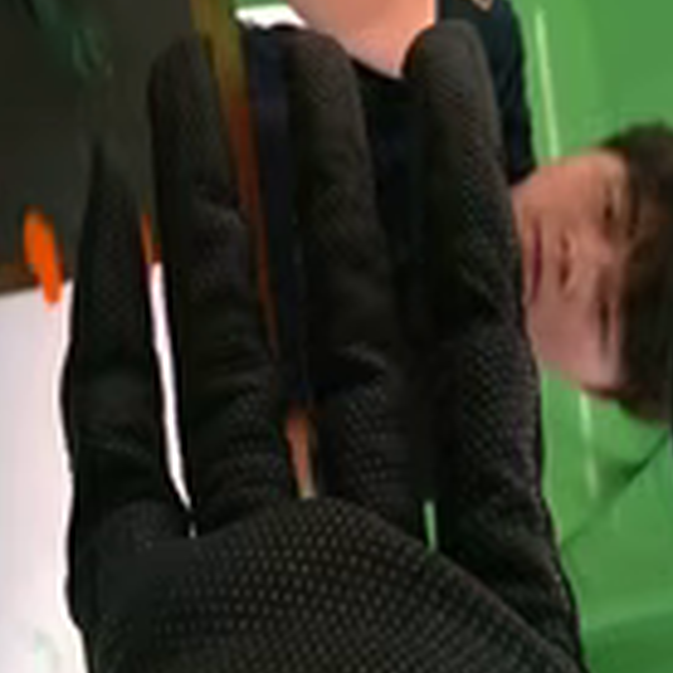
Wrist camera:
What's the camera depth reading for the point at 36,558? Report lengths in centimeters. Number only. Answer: 18.8
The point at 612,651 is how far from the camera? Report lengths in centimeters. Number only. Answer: 143.3
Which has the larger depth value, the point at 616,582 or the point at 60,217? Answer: point at 616,582
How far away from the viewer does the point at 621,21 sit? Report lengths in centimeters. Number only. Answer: 131.5
